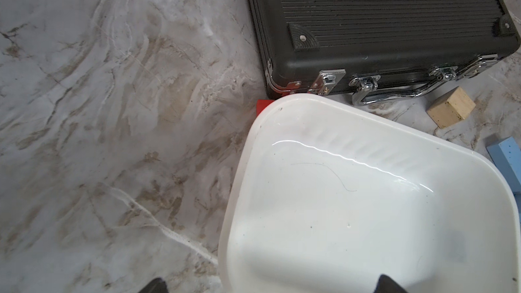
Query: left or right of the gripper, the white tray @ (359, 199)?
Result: right
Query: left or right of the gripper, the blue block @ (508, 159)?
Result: right
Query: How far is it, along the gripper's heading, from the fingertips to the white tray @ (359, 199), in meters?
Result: 0.130
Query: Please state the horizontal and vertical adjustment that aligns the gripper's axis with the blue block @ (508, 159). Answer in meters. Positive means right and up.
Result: [0.297, -0.035]
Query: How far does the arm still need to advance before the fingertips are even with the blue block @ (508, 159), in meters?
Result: 0.185
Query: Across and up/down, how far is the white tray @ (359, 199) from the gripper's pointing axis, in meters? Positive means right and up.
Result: [0.093, -0.052]
